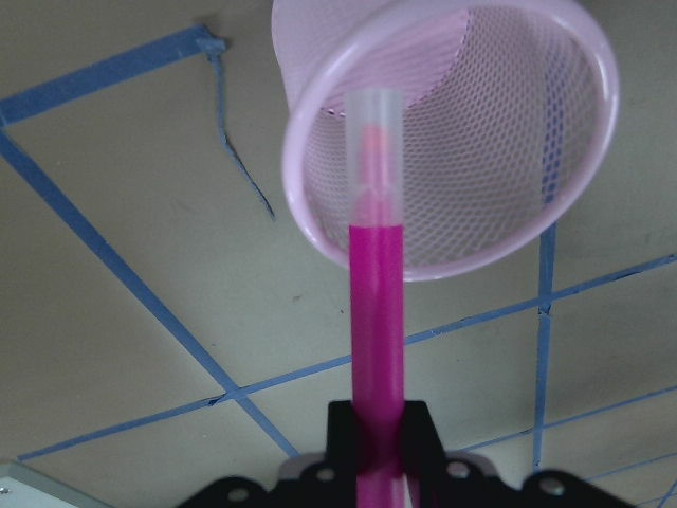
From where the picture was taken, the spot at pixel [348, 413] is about 14.6 centimetres away.
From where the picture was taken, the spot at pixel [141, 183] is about 23.3 centimetres away.
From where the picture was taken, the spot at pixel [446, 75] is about 21.0 centimetres away.
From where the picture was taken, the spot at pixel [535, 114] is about 16.1 centimetres away.
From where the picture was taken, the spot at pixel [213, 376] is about 35.5 centimetres away.
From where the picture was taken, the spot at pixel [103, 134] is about 21.2 centimetres away.
